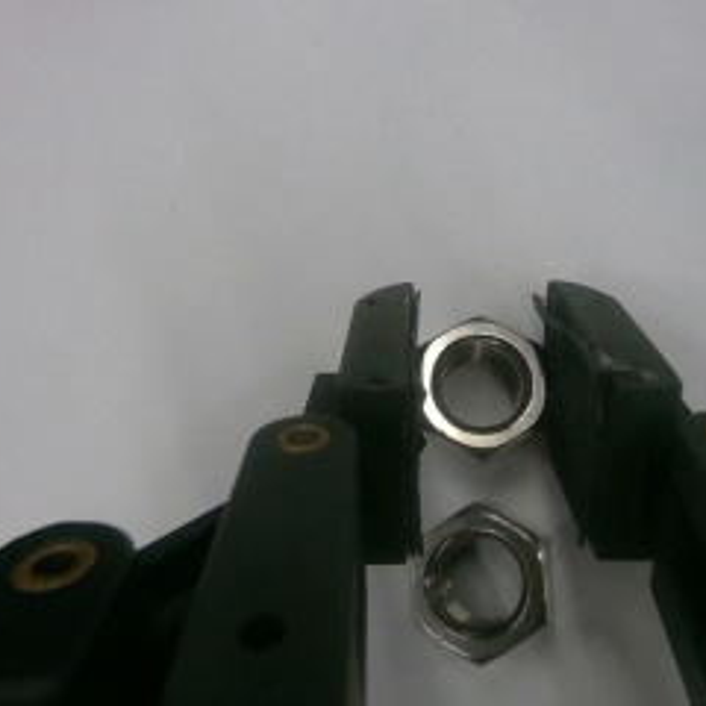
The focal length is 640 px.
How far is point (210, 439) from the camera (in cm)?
12.0
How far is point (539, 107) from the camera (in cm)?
12.1
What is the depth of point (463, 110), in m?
0.126
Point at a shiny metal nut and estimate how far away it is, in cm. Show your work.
Position in the image: (475, 636)
Endpoints: (430, 534), (530, 634)
Apparent span = sqrt((530 - 430)^2 + (634 - 534)^2) = 141 px
Physical span ≈ 1.9 cm
Distance from the camera = focal length * physical span / apparent span = 640 * 1.9 / 141 = 8.6 cm
